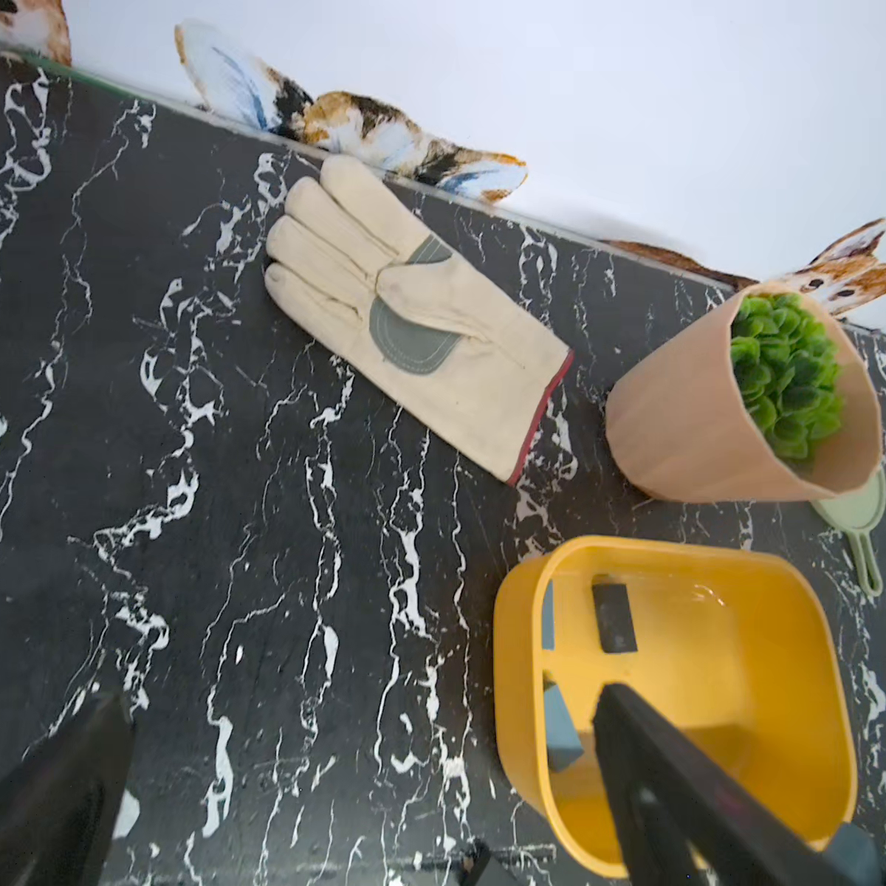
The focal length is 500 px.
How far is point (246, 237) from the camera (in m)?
0.35
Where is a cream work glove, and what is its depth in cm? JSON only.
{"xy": [372, 284], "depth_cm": 36.5}
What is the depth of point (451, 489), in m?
0.35
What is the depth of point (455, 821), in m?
0.30
